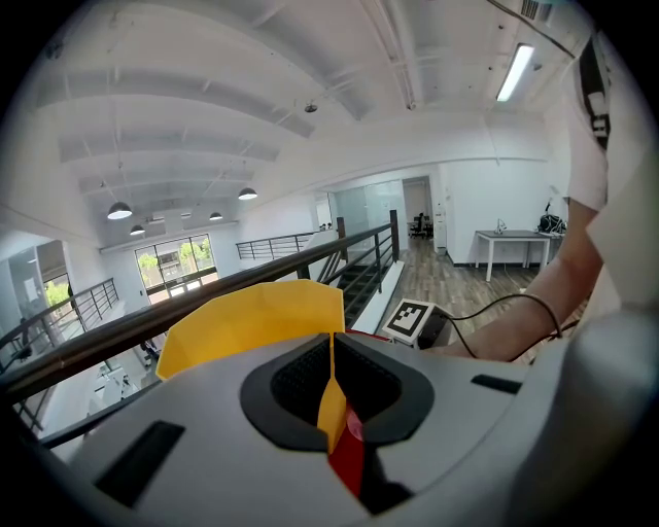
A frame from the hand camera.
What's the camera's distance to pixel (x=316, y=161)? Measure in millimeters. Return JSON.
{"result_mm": 3575}
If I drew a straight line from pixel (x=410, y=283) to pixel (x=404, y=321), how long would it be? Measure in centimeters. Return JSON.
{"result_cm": 284.4}
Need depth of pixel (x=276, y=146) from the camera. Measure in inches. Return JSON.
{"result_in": 136.1}
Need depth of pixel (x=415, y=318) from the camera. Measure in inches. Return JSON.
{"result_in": 7.8}
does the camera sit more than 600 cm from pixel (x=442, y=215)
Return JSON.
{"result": false}
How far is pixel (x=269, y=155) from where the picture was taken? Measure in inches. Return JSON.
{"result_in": 143.5}
